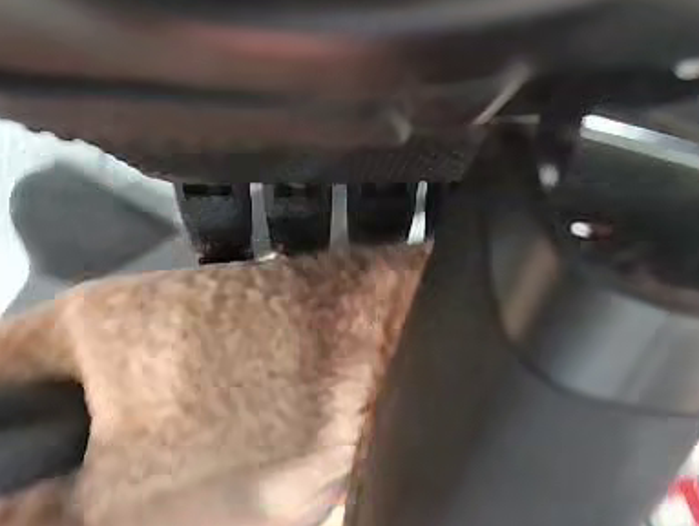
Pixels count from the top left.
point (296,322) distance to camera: 0.096 m.
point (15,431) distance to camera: 0.093 m.
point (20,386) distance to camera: 0.098 m.
